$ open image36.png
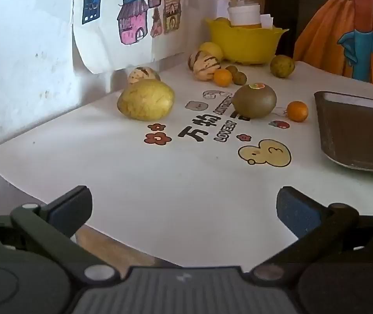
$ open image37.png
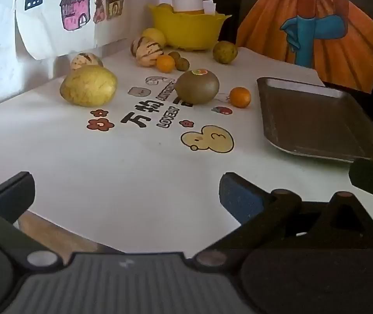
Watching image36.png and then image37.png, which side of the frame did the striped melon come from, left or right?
right
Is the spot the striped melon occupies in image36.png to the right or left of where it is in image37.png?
right
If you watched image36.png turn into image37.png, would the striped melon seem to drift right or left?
left
